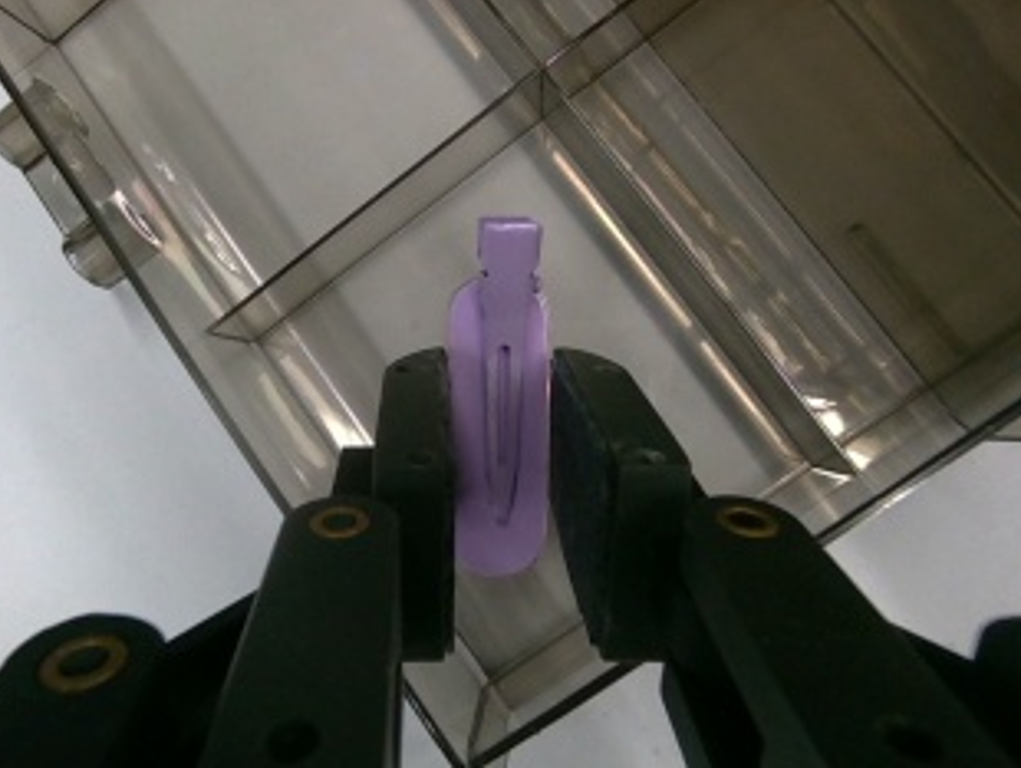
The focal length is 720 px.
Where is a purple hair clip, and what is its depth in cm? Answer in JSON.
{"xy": [502, 387], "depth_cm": 8.9}
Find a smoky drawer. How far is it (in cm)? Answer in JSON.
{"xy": [666, 189], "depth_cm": 11.9}
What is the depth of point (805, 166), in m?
0.116
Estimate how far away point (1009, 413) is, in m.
0.086
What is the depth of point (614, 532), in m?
0.074
